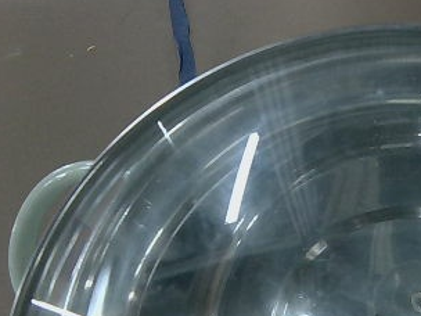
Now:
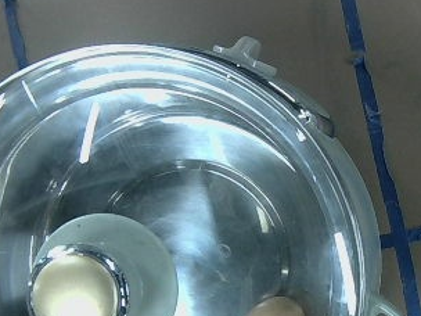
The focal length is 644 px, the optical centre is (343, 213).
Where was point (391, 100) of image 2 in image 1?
out of view
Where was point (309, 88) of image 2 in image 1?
out of view
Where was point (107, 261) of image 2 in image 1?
out of view
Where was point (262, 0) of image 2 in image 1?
out of view
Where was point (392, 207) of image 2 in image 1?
out of view
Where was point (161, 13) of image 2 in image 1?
out of view
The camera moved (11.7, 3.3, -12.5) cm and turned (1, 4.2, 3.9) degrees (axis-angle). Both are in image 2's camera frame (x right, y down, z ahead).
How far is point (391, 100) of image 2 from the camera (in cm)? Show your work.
In image 1: out of view, so can't triangulate
Depth ≈ 44.9 cm
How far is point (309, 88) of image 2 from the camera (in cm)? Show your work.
In image 1: out of view, so can't triangulate
Depth ≈ 45.4 cm
